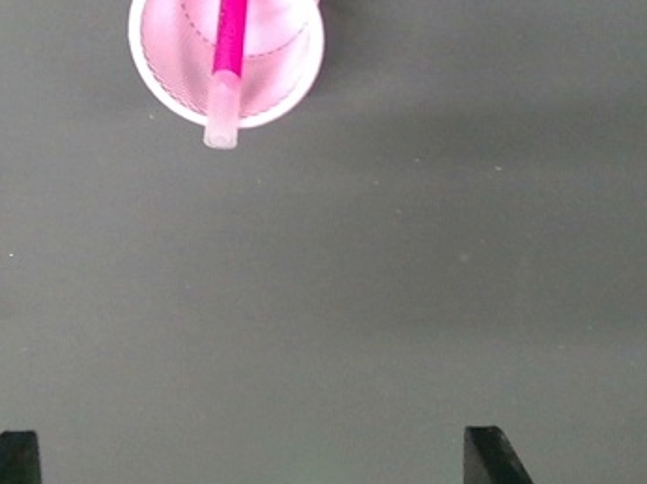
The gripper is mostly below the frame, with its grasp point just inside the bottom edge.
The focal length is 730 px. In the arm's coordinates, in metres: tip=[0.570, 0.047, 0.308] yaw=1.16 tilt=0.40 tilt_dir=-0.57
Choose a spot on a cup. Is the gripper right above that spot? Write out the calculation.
Cup: pixel (287, 83)
Where the gripper would land: (314, 66)
Error right in the picture ≈ -0.010 m
Error up in the picture ≈ 0.016 m, after correcting for the viewing angle (in raw pixels, the point is below the landing spot)
Picture right, in the arm's axes = (cos(yaw), sin(yaw)) = (cos(1.16), sin(1.16)) = (0.399, 0.917)
Picture up, in the arm's axes = (-sin(yaw), cos(yaw)) = (-0.917, 0.399)
Move = error right × picture right + error up × picture up = -0.010 × (0.399, 0.917) + 0.016 × (-0.917, 0.399) = (-0.019, -0.003) m
New position = tip + move = (0.570, 0.047) + (-0.019, -0.003) = (0.551, 0.044) m
Distance to move = √((-0.019)² + (-0.003)²) = 0.019 m
Lined up (within 0.02 m)? 0.019 < 0.02, so yes
